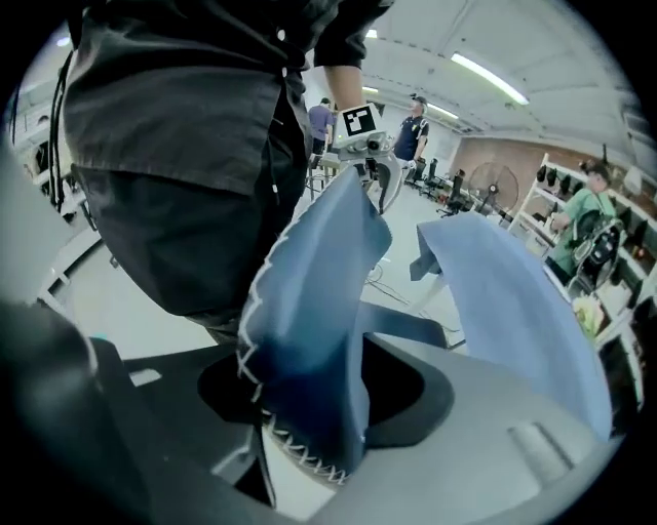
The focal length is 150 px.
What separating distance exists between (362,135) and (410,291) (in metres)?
1.37

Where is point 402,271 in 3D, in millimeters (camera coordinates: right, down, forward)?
(783, 145, 1483)

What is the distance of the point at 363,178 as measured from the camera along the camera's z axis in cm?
28.4

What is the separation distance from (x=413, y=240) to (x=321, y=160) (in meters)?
1.59

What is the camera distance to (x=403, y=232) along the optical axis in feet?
7.07

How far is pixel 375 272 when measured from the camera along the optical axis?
138.8 centimetres

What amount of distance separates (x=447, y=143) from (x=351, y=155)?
23.267 feet

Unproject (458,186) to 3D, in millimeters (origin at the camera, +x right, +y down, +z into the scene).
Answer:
(2886, -1554, 2599)

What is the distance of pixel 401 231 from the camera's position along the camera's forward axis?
217.2 centimetres

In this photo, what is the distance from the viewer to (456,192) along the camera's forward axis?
2.69 meters

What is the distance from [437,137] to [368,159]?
22.996 ft

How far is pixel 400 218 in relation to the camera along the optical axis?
2.52 meters

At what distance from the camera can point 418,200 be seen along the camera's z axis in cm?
384.6

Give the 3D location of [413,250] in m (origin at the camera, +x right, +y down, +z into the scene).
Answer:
(1.100, -0.081, 1.809)

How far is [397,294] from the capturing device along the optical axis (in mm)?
1246

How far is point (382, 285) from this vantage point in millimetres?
1286
